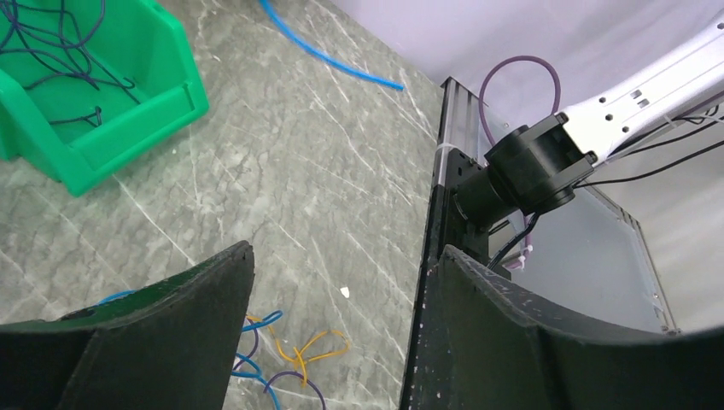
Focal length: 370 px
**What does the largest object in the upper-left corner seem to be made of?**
It seems to be made of plastic.

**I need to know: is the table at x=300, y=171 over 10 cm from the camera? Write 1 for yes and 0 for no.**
1

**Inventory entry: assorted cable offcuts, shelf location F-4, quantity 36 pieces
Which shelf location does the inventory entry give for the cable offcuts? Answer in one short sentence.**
The shelf location is F-4.

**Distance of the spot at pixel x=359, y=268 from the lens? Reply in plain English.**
The picture puts the spot at pixel x=359, y=268 at a depth of 33.9 cm.

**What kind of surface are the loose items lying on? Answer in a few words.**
A grey marble-patterned tabletop

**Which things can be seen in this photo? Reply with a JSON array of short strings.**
["green bin", "purple wires", "blue wires", "orange-yellow wire", "black gripper fingers", "white and black robot arm", "black cables", "marble-patterned tabletop"]

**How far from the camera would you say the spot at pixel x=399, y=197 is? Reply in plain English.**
The spot at pixel x=399, y=197 appears at a camera distance of 41.9 cm.

